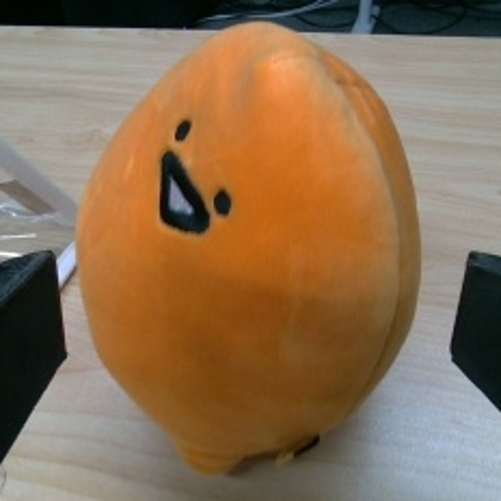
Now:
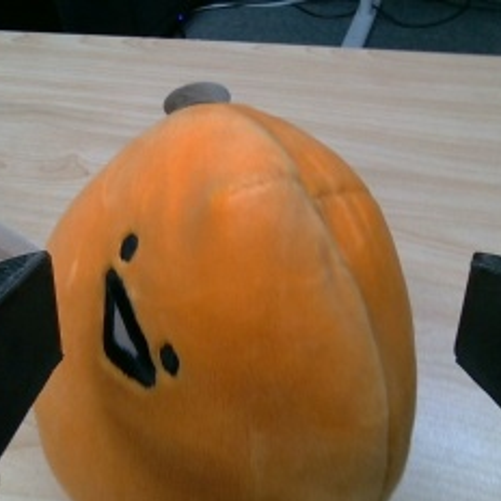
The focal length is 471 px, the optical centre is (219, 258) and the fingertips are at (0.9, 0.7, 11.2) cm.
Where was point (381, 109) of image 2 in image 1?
[383, 84]
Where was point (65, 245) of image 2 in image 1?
[120, 150]
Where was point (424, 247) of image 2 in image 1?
[426, 199]
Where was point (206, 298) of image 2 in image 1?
[254, 140]
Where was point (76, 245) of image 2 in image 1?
[131, 146]
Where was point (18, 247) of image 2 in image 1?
[54, 196]
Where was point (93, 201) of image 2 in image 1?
[146, 111]
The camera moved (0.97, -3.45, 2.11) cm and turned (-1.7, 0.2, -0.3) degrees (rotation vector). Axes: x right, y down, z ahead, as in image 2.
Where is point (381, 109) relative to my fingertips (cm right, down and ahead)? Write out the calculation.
In image 1: (383, 84)
Lens distortion: small
With the camera's turn undone = (383, 84) rotated by (1.7, -0.2, 0.3) degrees = (384, 69)
Disparity in y = 69 - 109 = -40 px
Pixels from centre = 69 - 258 = -189 px
Depth = (focal length * move down - pixels from centre * move ahead) / disparity = (471 * (-3.45) - (-189) * 2.11) / (-40) = (-1624.95 - (-398.79)) / (-40) = -1226.16 / (-40) = 30.7 cm
Right of the camera = (x - centre x) * depth / focal length = (381 - 219) * 30.7 / 471 = 10.6 cm
Down from the camera = (y - centre y) * depth / focal length = (109 - 258) * 30.7 / 471 = -9.7 cm
From the fingertips = (right, down, depth) - fingertips = (10.6, -9.7, 30.7) - (0.9, 0.7, 11.2) = (9.7, -10.4, 19.5) cm
If I closed now, would that point be between the fingertips? no
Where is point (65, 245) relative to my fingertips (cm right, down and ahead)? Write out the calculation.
In image 1: (120, 150)
Lens distortion: small
With the camera's turn undone = (120, 150) rotated by (1.7, -0.2, 0.3) degrees = (118, 135)
Disparity in y = 135 - 245 = -110 px
Pixels from centre = 135 - 258 = -123 px
Depth = (focal length * move down - pixels from centre * move ahead) / disparity = (471 * (-3.45) - (-123) * 2.11) / (-110) = (-1624.95 - (-259.53)) / (-110) = -1365.42 / (-110) = 12.4 cm
Right of the camera = (x - centre x) * depth / focal length = (65 - 219) * 12.4 / 471 = -4.1 cm
Down from the camera = (y - centre y) * depth / focal length = (245 - 258) * 12.4 / 471 = -0.3 cm
From the fingertips = (right, down, depth) - fingertips = (-4.1, -0.3, 12.4) - (0.9, 0.7, 11.2) = (-5.0, -1.0, 1.2) cm
If I closed now, would that point be between the fingertips? maybe
